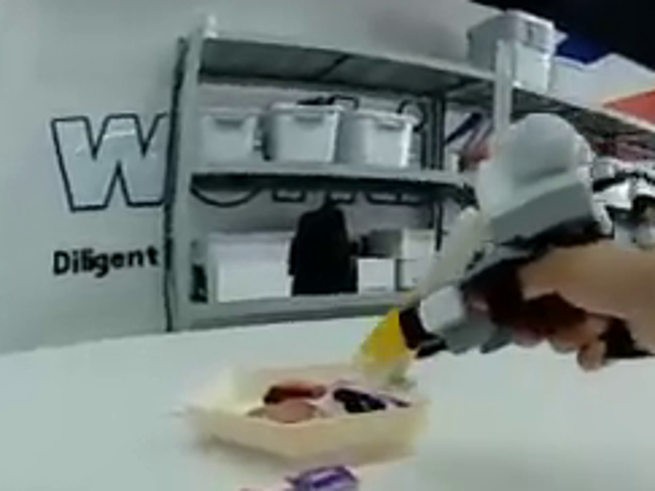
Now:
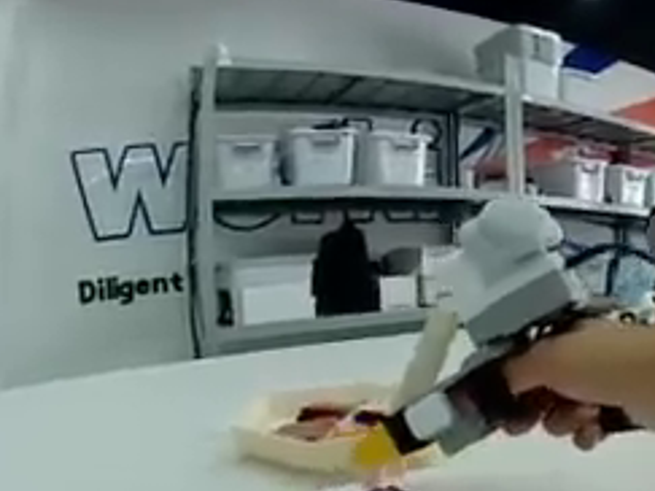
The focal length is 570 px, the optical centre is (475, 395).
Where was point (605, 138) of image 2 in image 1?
[592, 130]
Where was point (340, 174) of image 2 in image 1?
[323, 151]
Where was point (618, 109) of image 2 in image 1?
[607, 101]
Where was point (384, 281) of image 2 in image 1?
[362, 263]
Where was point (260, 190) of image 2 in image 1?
[241, 164]
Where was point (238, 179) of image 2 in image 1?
[220, 153]
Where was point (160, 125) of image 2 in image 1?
[143, 96]
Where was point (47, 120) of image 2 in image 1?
[30, 85]
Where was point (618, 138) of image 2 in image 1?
[606, 130]
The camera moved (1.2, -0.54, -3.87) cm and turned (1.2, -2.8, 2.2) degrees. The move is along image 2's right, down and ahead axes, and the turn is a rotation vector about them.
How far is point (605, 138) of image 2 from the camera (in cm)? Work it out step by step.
Match in image 1: (592, 130)
Lens distortion: too large to triangulate
Depth by eye ~ 345.9 cm
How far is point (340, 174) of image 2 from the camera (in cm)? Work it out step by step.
Match in image 1: (323, 151)
Lens distortion: too large to triangulate
Depth by eye ~ 220.6 cm
